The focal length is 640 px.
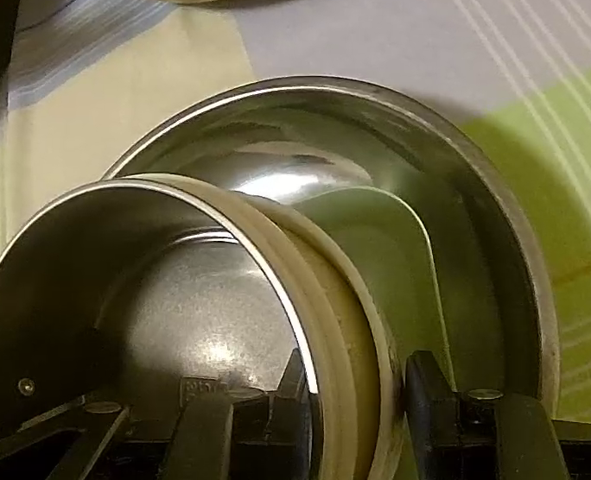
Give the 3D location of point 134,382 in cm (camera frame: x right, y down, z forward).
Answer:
(-4.7, 4.1, 17.9)

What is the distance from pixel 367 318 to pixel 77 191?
0.073 metres

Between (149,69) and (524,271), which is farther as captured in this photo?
(149,69)

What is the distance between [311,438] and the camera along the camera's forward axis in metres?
0.104

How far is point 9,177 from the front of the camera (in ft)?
1.216

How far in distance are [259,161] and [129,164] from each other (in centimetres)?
6.0

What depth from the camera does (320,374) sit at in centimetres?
11.5

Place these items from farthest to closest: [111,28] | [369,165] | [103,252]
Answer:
[111,28] → [369,165] → [103,252]

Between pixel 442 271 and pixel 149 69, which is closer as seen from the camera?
pixel 442 271

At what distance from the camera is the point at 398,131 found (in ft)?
0.713

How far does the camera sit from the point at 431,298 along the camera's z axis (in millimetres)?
209

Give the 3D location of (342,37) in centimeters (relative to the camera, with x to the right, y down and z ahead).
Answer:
(2.1, -9.3, 28.5)

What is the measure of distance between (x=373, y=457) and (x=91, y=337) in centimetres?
9.2

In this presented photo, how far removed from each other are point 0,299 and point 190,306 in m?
0.052

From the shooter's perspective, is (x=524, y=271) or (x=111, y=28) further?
(x=111, y=28)

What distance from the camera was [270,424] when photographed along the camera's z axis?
10.1 cm

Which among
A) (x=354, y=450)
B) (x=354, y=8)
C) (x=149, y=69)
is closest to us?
(x=354, y=450)

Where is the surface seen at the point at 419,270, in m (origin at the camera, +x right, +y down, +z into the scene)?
(0.042, 0.010, 0.214)

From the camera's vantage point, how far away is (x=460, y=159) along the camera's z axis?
0.200 metres

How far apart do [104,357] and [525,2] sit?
0.215m

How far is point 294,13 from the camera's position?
0.304 metres

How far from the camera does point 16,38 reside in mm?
418

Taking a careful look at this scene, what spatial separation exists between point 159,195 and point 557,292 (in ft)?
0.452
